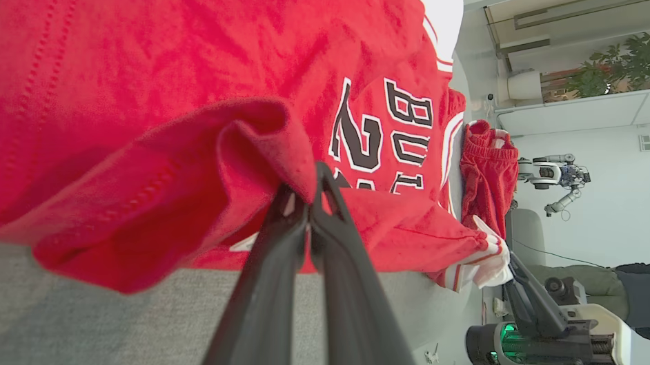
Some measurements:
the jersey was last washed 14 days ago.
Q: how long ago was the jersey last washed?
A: 14 days ago
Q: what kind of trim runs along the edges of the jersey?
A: white and dark stripes
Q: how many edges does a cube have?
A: a cube has twelve edges.
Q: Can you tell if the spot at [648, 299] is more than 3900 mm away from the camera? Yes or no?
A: No
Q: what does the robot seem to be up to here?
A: it looks like it's handling or folding a piece of clothing with its grippers.
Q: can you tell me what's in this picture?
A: a robot gripper is pinching red fabric on a grey surface, with another robot arm, more red cloth and a green plant off to the right.
